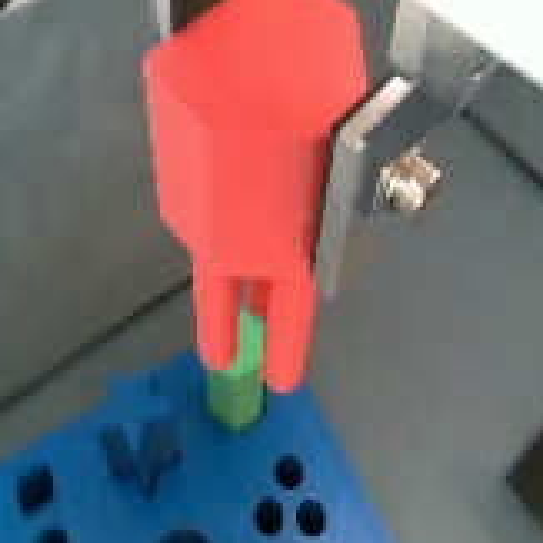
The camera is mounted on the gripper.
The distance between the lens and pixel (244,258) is 0.153 metres.
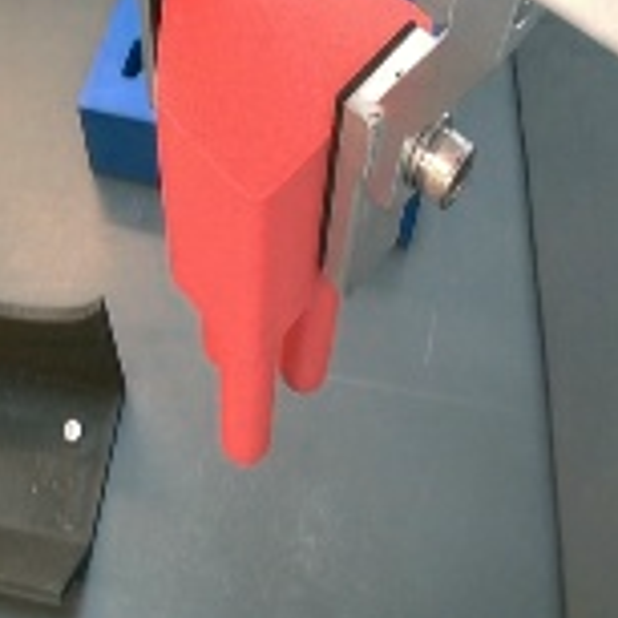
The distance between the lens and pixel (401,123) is 0.110 metres.
